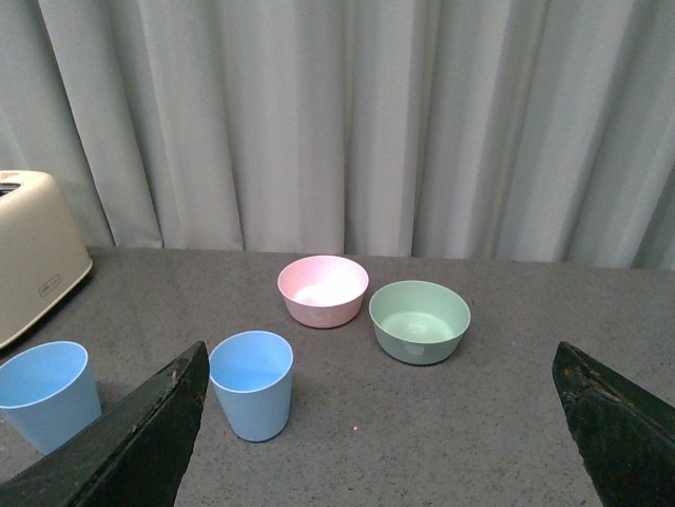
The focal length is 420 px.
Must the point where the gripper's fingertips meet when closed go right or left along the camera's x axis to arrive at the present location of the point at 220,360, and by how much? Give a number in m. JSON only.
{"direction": "left", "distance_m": 0.118}

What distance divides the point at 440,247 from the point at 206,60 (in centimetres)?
45.7

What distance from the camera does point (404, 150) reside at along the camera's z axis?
60.2 centimetres

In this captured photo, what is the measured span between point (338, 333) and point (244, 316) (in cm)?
13.1

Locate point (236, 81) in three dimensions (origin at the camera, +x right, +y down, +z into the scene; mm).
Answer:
(-140, -244, 577)

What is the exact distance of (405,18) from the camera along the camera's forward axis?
0.515 meters

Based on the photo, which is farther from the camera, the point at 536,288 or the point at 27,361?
the point at 536,288

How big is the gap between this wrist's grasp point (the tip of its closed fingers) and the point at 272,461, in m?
0.329

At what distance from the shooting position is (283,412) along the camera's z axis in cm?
38.8

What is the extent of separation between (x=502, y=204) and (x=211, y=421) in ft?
1.797

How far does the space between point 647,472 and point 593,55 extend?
0.616m

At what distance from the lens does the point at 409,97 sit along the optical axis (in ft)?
1.843

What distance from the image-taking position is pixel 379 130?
23.60 inches

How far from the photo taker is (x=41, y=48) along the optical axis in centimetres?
55.7

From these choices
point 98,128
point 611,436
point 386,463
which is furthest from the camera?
point 98,128

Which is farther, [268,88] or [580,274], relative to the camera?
[580,274]

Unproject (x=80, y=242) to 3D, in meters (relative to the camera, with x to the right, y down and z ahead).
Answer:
(-0.376, -0.024, 0.610)

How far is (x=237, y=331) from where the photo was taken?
53.7 centimetres

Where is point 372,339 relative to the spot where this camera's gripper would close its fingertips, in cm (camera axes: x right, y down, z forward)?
(3.5, 7.7, 41.8)

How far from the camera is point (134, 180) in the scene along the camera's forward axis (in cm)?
65.0

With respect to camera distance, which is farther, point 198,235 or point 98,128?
point 198,235

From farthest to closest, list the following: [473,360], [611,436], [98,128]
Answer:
[98,128]
[473,360]
[611,436]

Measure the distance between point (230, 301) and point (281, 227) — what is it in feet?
0.516

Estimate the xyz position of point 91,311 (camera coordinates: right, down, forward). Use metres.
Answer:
(-0.341, 0.072, 0.576)

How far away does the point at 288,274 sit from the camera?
1.900 ft

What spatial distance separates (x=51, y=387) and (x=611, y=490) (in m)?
0.459

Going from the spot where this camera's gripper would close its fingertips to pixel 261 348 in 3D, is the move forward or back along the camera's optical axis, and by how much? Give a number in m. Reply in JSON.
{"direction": "forward", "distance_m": 0.314}
